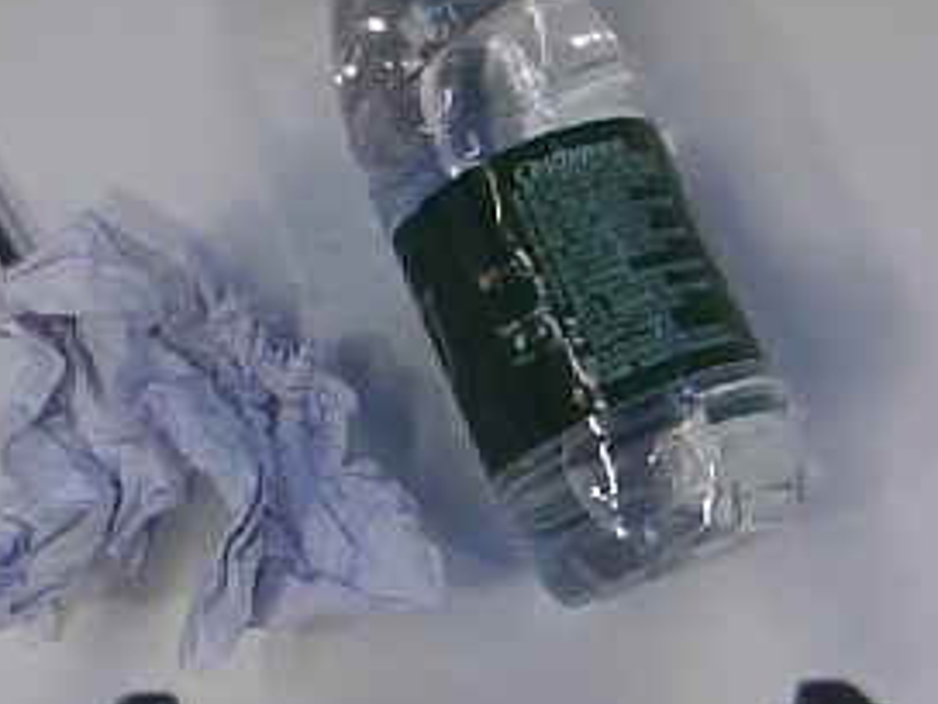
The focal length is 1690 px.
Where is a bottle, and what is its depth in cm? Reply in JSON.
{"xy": [629, 415], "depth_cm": 30.9}
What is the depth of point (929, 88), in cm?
37.2
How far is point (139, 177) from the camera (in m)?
0.393
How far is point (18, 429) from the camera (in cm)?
34.9
